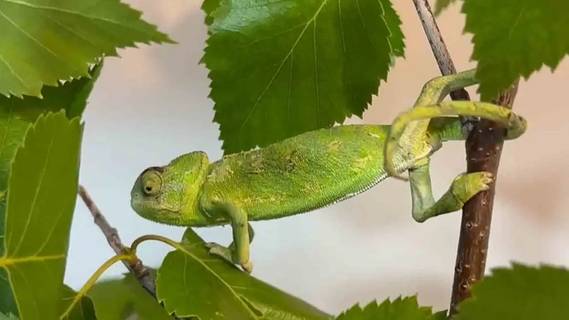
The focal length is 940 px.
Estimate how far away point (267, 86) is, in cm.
30.3
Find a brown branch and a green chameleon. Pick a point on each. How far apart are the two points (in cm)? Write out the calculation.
Brown branch: at (480, 203), depth ≈ 26.1 cm
Green chameleon: at (318, 169), depth ≈ 27.6 cm
Gap in the image plane ≈ 4.6 cm
Depth gap = 27.6 - 26.1 = 1.5 cm
Total distance = sqrt(gap in the image plane^2 + depth gap^2) = sqrt(4.6^2 + 1.5^2) = 4.8 cm
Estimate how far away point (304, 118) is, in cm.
30.6
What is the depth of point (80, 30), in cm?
28.6
